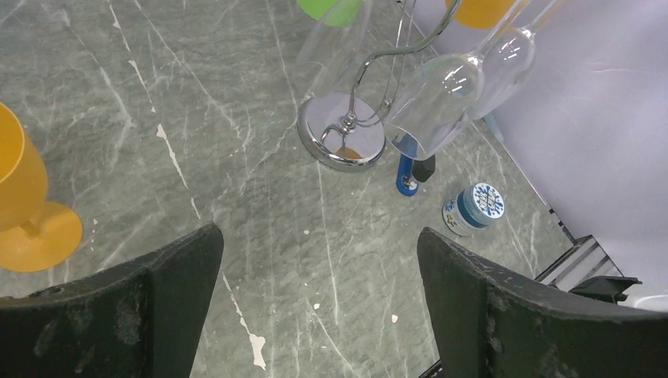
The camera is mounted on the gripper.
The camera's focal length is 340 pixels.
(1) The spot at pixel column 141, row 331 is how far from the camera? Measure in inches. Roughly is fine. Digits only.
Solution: 3
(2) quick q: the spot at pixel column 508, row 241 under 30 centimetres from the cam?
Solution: No.
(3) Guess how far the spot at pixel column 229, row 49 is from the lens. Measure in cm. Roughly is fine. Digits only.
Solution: 54
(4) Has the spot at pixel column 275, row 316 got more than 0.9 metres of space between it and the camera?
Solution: No.
